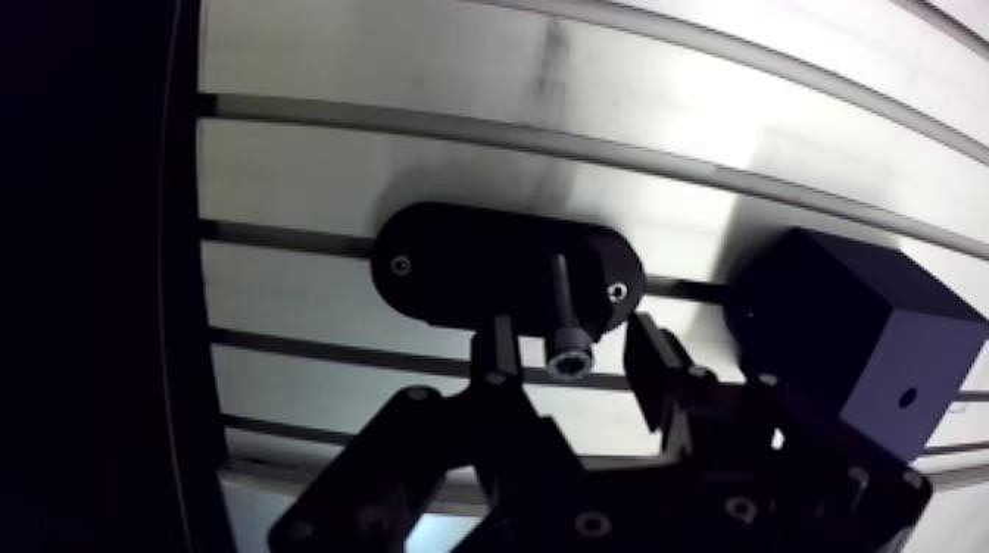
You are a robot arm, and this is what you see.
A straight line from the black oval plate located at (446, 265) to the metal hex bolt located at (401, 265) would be 0.7 inches long.
